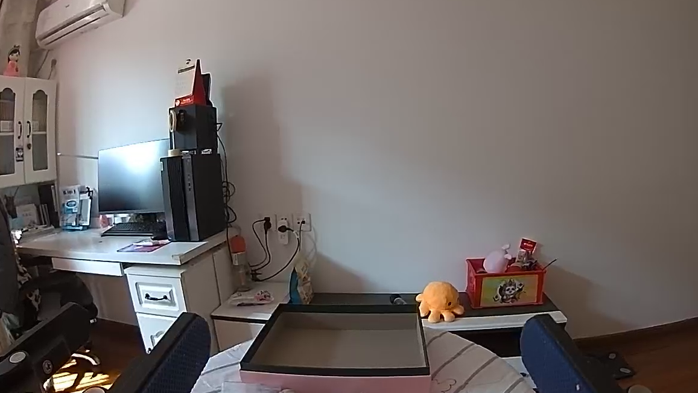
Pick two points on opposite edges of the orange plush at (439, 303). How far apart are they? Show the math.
Real size ≈ 16.6 cm
Opposite edges: (434, 281), (444, 321)
Size in the image = √((444 − 434)² + (321 − 281)²) = 41 px
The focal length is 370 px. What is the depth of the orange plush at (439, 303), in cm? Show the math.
Distance from the camera = focal length × real size ÷ size in the image = 370 × 16.6 ÷ 41 = 149.8 cm
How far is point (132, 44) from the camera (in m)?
1.718
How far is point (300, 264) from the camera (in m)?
1.628
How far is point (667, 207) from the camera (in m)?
1.540
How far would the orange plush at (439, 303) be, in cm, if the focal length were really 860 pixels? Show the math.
Distance from the camera = focal length × real size ÷ size in the image = 860 × 16.6 ÷ 41 = 348.2 cm
